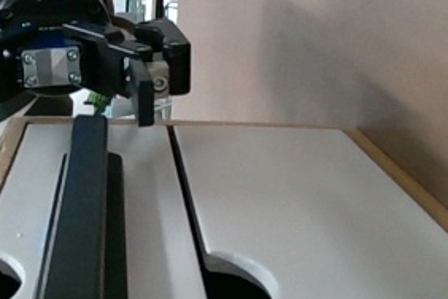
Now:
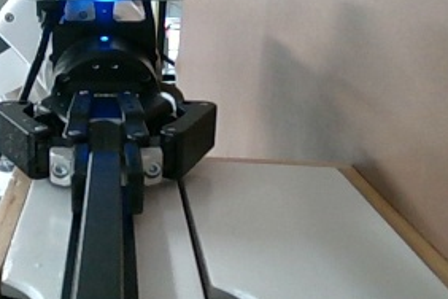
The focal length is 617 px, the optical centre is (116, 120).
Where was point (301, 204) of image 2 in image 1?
[304, 166]
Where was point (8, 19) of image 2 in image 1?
moved
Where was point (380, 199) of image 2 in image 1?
[388, 160]
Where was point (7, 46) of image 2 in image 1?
moved
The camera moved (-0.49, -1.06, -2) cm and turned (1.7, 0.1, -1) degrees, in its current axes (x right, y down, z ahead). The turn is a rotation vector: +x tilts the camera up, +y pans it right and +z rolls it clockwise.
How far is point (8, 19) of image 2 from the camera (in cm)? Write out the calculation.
Same point in image 1: it moved, so can't triangulate
Depth: about 43.0 cm
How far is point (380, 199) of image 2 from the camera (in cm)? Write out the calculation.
Same point in image 1: (388, 160)
Lens distortion: small
Corrected for the turn = (388, 160) rotated by (-1.7, -0.1, 1) degrees = (386, 183)
Parallax in y = 183 - 199 = -16 px
Pixels from centre = 183 - 120 = 63 px
Depth = (focal length * move down - pixels from centre * move ahead) / parallax = (617 * (-1.06) - 63 * (-2)) / (-16) = (-654.02 - (-126)) / (-16) = -528.02 / (-16) = 33.0 cm
